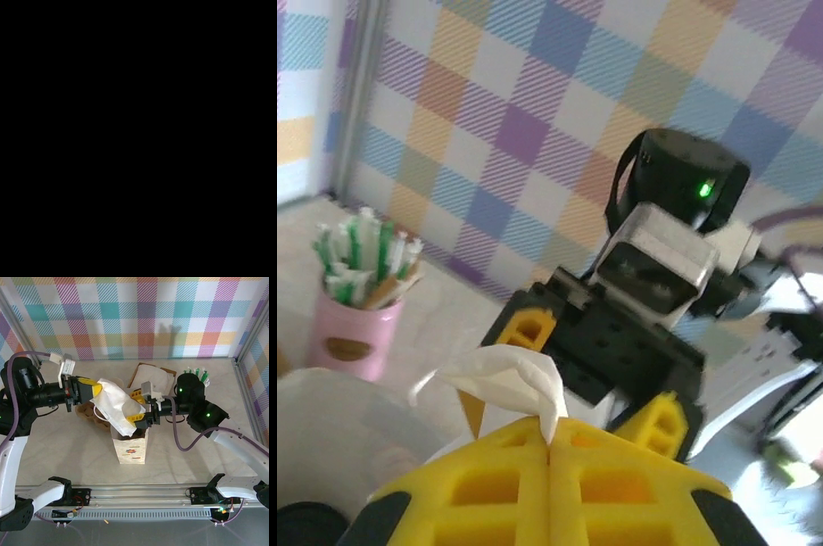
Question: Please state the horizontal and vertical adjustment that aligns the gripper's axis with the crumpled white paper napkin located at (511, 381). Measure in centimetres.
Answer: left 0.7 cm, up 1.4 cm

